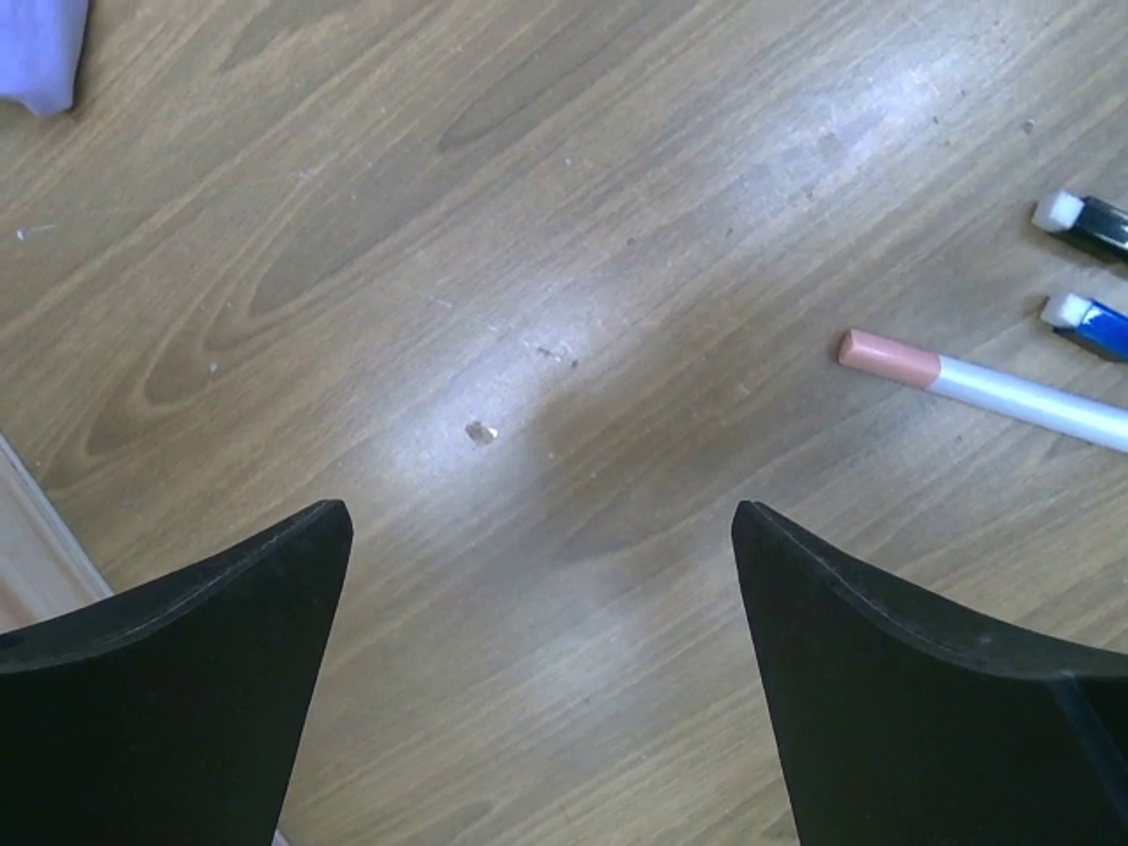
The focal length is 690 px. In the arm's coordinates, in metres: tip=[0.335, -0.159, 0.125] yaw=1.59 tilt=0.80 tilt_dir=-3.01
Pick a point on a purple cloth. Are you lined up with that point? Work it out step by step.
Purple cloth: at (41, 30)
Spot straight below the gripper: (585, 459)
Error right in the image ≈ -0.186 m
Error up in the image ≈ 0.151 m
Image right, in the arm's axes = (cos(yaw), sin(yaw)) = (cos(1.59), sin(1.59)) = (-0.019, 1.000)
Image up, in the arm's axes = (-sin(yaw), cos(yaw)) = (-1.000, -0.019)
Move = error right * image right + error up * image up = -0.186 * (-0.019, 1.000) + 0.151 * (-1.000, -0.019) = (-0.147, -0.189) m
Target = tip + move = (0.335, -0.159) + (-0.147, -0.189) = (0.188, -0.348) m
Length of the move = sqrt((-0.147)^2 + (-0.189)^2) = 0.239 m
Lined up (within 0.02 m)? 0.239 >= 0.02, so no
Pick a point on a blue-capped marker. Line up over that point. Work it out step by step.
Blue-capped marker: at (1090, 325)
Spot straight below the gripper: (585, 459)
Error right in the image ≈ 0.163 m
Error up in the image ≈ 0.047 m
Image right, in the arm's axes = (cos(yaw), sin(yaw)) = (cos(1.59), sin(1.59)) = (-0.019, 1.000)
Image up, in the arm's axes = (-sin(yaw), cos(yaw)) = (-1.000, -0.019)
Move = error right * image right + error up * image up = 0.163 * (-0.019, 1.000) + 0.047 * (-1.000, -0.019) = (-0.050, 0.162) m
Target = tip + move = (0.335, -0.159) + (-0.050, 0.162) = (0.285, 0.003) m
Length of the move = sqrt((-0.050)^2 + 0.162^2) = 0.170 m
Lined up to begin with (within 0.02 m)? 0.170 >= 0.02, so no
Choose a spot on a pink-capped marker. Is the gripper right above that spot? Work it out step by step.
Pink-capped marker: at (1063, 413)
Spot straight below the gripper: (585, 459)
Error right in the image ≈ 0.161 m
Error up in the image ≈ 0.019 m
Image right, in the arm's axes = (cos(yaw), sin(yaw)) = (cos(1.59), sin(1.59)) = (-0.019, 1.000)
Image up, in the arm's axes = (-sin(yaw), cos(yaw)) = (-1.000, -0.019)
Move = error right * image right + error up * image up = 0.161 * (-0.019, 1.000) + 0.019 * (-1.000, -0.019) = (-0.022, 0.161) m
Target = tip + move = (0.335, -0.159) + (-0.022, 0.161) = (0.313, 0.002) m
Length of the move = sqrt((-0.022)^2 + 0.161^2) = 0.162 m
Lined up (within 0.02 m)? 0.162 >= 0.02, so no
